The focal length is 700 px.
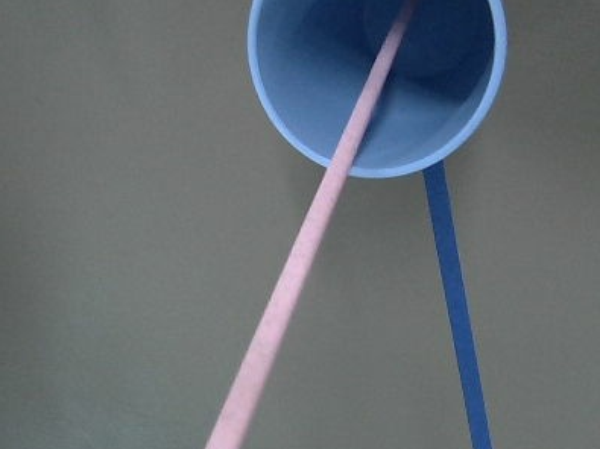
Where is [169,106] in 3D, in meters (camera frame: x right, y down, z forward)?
(-0.067, -0.060, 0.361)

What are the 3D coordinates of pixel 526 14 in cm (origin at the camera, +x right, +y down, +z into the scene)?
(9.3, -8.6, 29.4)

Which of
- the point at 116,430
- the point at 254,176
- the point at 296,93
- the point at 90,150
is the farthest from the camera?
the point at 116,430

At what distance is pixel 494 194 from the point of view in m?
0.324

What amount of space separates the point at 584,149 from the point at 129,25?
0.221 m

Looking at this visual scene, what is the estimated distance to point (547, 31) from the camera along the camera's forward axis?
294 mm

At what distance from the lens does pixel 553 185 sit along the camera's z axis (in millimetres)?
315

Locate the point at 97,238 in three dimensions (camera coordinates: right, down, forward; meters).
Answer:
(-0.117, 0.008, 0.407)

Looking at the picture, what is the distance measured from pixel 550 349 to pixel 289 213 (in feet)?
0.478

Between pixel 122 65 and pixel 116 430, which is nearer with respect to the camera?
pixel 122 65

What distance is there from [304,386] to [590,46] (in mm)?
227

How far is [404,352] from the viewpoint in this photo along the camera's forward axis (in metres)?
0.368

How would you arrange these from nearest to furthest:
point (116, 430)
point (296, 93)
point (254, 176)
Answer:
1. point (296, 93)
2. point (254, 176)
3. point (116, 430)

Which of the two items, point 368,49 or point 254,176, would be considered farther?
point 254,176

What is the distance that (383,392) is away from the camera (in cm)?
38.2

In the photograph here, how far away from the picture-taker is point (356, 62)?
0.983ft

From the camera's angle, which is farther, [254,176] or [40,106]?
[40,106]

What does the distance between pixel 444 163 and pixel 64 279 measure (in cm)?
24.1

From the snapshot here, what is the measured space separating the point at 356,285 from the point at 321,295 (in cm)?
2.1

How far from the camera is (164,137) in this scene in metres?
0.368

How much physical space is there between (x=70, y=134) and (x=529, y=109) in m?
0.238

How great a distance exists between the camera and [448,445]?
0.380 metres

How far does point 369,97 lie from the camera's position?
0.245m
